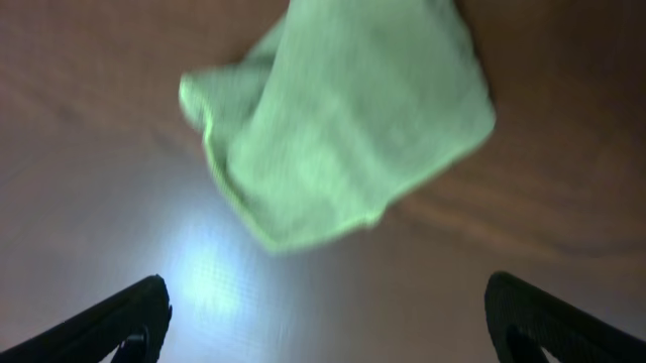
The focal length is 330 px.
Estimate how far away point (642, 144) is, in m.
0.230
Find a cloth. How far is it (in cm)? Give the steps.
Location: (348, 110)
Edge pixels: (221, 189), (462, 22)
Span in pixels = √((462 − 221)² + (189 − 22)²) = 293 px
Real span ≈ 21.1 cm
Depth = focal length × real span / span in pixels = 330 × 21.1 / 293 = 23.8 cm
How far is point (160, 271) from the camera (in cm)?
26.5
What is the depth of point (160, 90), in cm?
24.8
